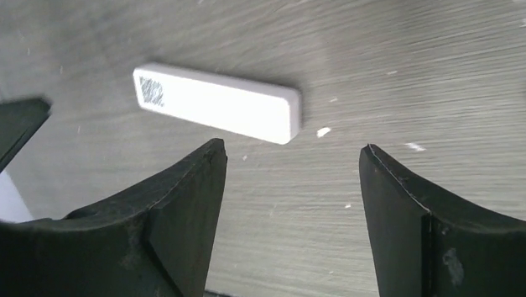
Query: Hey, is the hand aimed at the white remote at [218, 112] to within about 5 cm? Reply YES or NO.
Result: NO
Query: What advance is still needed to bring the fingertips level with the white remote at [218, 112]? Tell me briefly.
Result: Still 9.1 cm.
